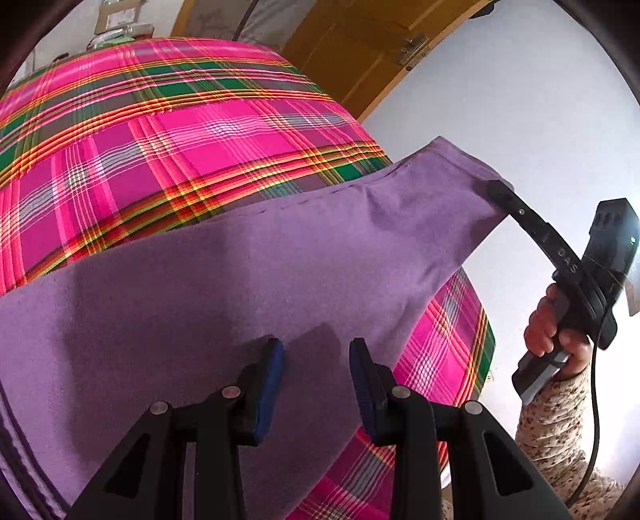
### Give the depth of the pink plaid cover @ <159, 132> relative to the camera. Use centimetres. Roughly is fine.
That's 15 cm.

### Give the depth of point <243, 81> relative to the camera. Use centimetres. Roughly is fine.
That's 24 cm.

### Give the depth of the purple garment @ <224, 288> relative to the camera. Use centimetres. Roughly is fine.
That's 13 cm.

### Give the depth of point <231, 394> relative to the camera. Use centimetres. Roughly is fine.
That's 8 cm.

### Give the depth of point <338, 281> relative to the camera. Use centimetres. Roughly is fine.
That's 17 cm.

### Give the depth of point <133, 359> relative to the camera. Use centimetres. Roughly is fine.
That's 9 cm.

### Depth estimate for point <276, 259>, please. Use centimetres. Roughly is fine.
It's roughly 15 cm from the lens.

